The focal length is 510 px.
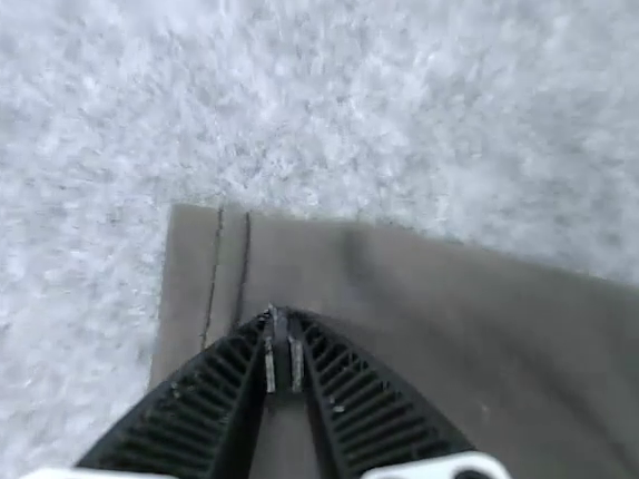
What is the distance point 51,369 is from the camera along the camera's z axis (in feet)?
0.42

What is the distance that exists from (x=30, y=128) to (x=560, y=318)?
0.15 m

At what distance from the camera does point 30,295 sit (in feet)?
0.43

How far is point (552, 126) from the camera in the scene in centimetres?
14.5

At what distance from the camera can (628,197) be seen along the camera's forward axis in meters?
0.14

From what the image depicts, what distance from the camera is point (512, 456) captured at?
0.13 metres

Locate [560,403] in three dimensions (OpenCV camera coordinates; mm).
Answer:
(64, 43, 136)

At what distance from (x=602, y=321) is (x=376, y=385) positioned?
7.6 cm

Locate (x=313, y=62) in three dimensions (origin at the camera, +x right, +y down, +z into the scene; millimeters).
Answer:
(-2, -49, 142)

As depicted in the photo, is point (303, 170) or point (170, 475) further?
point (303, 170)

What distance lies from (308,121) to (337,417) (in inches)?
3.19

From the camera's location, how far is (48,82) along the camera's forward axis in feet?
0.45

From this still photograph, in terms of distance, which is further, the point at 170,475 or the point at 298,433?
the point at 298,433

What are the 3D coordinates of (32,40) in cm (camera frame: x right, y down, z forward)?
(-7.8, -5.4, 13.7)

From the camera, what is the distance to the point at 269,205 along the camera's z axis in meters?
0.14

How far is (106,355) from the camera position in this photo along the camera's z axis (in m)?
0.13

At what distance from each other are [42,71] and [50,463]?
0.10m

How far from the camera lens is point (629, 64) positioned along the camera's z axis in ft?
0.49

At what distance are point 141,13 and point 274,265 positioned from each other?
0.257 ft

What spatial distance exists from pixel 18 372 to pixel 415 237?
0.11 meters
